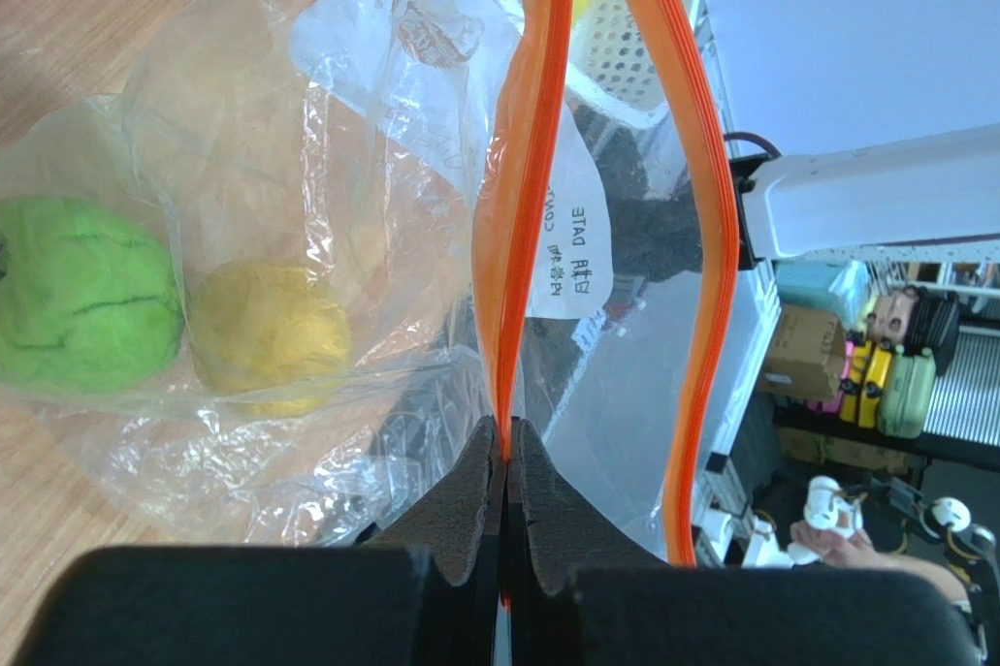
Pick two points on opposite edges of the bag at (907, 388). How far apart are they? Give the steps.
Physical size ≈ 48.4 cm
Edge pixels: (899, 437), (914, 355)
Apparent size = √((914 - 899)² + (437 - 355)²) = 83 px
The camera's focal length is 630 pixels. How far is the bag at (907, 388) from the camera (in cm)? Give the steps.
Depth = focal length × physical size / apparent size = 630 × 48.4 / 83 = 367.4 cm
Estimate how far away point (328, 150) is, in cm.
32.0
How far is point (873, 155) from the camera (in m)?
0.37
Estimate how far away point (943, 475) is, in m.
3.63
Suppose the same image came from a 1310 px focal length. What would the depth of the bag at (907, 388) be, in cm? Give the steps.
Depth = focal length × physical size / apparent size = 1310 × 48.4 / 83 = 763.9 cm
